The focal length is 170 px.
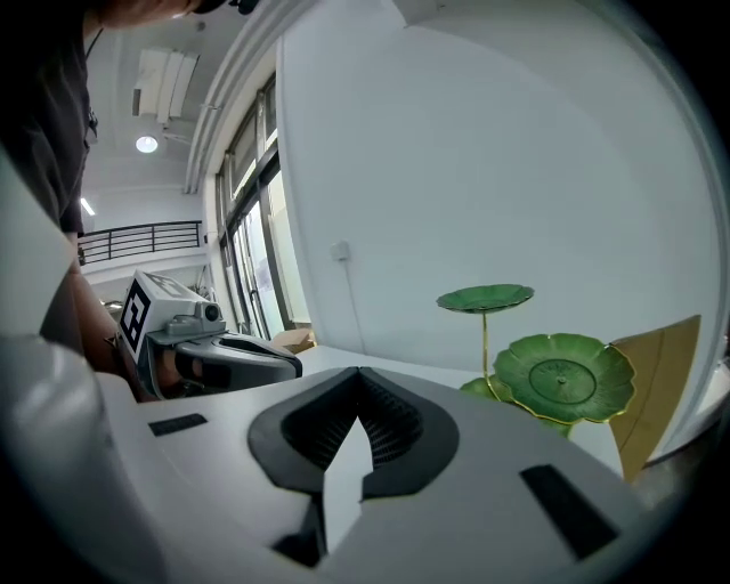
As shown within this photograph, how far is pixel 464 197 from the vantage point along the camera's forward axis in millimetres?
501

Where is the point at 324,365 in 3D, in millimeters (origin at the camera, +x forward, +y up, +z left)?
(732, -362, 163)

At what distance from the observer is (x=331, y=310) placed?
3.226ft

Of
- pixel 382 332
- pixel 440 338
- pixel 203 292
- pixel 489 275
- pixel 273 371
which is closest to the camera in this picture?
pixel 273 371

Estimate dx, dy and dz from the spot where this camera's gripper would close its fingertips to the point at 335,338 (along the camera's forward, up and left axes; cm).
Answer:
(89.6, -26.1, 14.0)

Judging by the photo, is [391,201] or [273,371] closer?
[273,371]

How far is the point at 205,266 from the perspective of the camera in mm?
3617

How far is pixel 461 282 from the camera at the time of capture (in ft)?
1.849

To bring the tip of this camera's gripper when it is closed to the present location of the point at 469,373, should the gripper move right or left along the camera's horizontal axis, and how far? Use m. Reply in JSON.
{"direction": "right", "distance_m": 0.339}

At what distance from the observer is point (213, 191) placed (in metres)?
3.304

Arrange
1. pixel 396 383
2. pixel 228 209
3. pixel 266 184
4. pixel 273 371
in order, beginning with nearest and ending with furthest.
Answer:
1. pixel 396 383
2. pixel 273 371
3. pixel 266 184
4. pixel 228 209

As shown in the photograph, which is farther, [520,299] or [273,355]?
[520,299]

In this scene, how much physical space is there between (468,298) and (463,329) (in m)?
0.341

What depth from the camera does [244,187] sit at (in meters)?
2.021

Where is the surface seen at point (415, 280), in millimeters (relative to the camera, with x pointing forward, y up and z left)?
(667, 24, -221)

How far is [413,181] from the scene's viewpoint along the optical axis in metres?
0.592

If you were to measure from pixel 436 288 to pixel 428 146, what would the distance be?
54.8 centimetres

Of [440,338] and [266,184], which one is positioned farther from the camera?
[266,184]

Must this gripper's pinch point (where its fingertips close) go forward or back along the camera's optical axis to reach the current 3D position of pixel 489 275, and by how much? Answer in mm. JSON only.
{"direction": "forward", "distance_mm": 395}

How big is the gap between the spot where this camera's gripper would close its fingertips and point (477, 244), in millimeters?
603

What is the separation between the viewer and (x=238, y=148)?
245.2 cm

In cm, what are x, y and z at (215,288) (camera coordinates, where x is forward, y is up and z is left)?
(329.9, -4.7, 337.1)

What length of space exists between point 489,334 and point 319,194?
1040 mm

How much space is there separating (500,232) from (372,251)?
505mm

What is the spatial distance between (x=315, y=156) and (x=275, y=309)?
1.878 metres

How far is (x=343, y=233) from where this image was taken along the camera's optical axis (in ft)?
2.745

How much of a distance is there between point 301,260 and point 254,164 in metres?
2.167
